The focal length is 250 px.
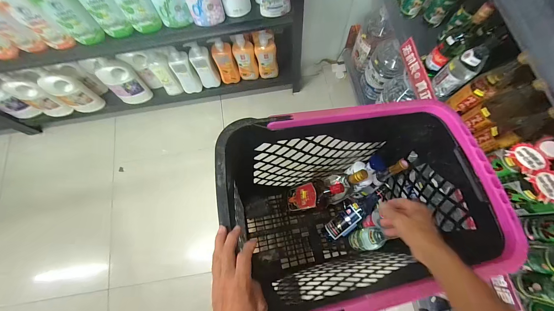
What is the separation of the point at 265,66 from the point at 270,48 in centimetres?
9.4

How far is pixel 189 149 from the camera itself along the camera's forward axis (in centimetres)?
140.7

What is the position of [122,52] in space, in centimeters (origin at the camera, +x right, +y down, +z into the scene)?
(-63.3, -42.1, 100.5)

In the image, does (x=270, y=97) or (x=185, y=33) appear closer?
(x=185, y=33)

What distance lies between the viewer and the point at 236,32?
3.268 feet

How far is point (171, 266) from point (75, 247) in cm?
84.5

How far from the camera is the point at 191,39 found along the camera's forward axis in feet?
3.221

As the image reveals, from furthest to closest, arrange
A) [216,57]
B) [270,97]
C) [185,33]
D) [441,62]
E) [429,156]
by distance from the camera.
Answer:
[270,97], [216,57], [185,33], [441,62], [429,156]

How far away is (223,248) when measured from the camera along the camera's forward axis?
37.3 cm

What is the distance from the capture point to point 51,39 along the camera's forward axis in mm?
813

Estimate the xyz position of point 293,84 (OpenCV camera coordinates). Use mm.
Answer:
(85, -364, 1262)

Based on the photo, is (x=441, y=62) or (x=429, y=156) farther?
(x=441, y=62)

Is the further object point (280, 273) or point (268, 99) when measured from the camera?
point (268, 99)

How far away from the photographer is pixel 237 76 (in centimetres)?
119.0

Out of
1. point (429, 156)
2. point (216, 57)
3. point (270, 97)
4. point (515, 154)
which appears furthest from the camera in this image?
point (270, 97)

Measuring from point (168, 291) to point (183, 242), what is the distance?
0.722 ft

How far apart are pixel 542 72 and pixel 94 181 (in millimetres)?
2106

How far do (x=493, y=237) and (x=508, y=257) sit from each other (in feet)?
0.133

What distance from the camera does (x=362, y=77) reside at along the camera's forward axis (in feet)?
3.804

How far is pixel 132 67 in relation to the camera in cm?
106.4

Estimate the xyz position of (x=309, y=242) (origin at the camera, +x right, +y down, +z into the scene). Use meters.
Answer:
(0.113, 0.299, 0.842)

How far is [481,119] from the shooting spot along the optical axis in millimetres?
622

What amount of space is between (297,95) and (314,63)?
199 mm
